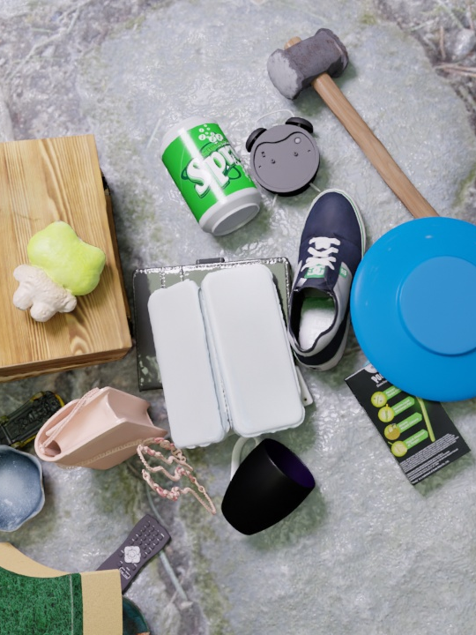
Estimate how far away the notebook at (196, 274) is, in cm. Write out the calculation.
Opposite edges: (132, 317), (286, 317)
Real span ~ 20.0 cm
Span in pixels = 286 - 132 = 154 px
Focal length ~ 810 px
Distance = focal length * real span / span in pixels = 810 * 20.0 / 154 = 105.2 cm
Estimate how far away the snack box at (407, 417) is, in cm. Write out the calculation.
Opposite edges: (369, 364), (437, 471)
Real span ~ 15.2 cm
Span in pixels = sqrt((437 - 369)**2 + (471 - 364)**2) = 127 px
Distance = focal length * real span / span in pixels = 810 * 15.2 / 127 = 96.9 cm
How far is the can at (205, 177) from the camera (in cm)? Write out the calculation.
Opposite edges: (178, 124), (241, 227)
Real span ~ 15.5 cm
Span in pixels = sqrt((241 - 178)**2 + (227 - 124)**2) = 121 px
Distance = focal length * real span / span in pixels = 810 * 15.5 / 121 = 103.8 cm
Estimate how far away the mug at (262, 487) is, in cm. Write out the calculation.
Opposite edges: (297, 456), (229, 523)
Real span ~ 11.7 cm
Span in pixels = sqrt((297 - 229)**2 + (523 - 456)**2) = 95 px
Distance = focal length * real span / span in pixels = 810 * 11.7 / 95 = 99.8 cm
